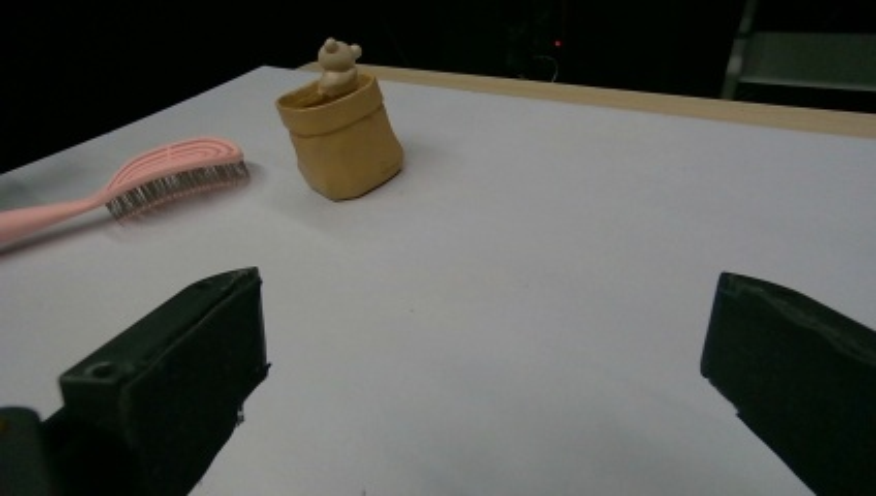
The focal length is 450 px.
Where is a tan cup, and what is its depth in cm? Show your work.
Location: (348, 149)
Edges: (329, 100), (363, 193)
Size in the image = √((363 - 329)² + (193 - 100)²) = 99 px
True size ≈ 7.4 cm
Distance = focal length · true size / size in the image = 450 · 7.4 / 99 = 33.6 cm
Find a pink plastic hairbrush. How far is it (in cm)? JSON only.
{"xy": [193, 166], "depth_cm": 37.7}
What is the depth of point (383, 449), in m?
0.190
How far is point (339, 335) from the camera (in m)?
0.245
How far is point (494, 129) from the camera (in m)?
0.412
